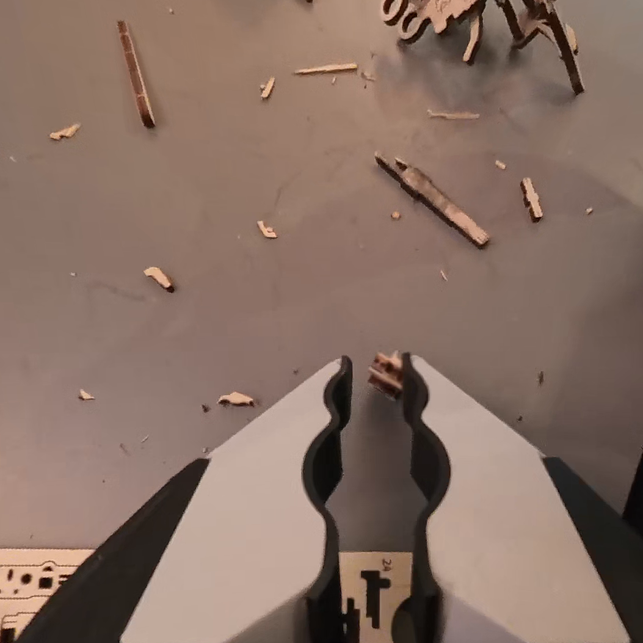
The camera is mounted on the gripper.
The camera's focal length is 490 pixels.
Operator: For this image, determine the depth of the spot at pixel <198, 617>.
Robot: Its depth is about 6.2 cm.
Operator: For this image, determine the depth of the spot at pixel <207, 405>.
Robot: Its depth is about 17.2 cm.
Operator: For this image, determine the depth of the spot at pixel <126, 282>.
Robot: Its depth is about 19.2 cm.
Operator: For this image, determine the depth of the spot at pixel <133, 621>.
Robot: Its depth is about 6.3 cm.
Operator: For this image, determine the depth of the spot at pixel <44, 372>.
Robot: Its depth is about 17.8 cm.
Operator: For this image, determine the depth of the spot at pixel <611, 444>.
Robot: Its depth is about 16.2 cm.
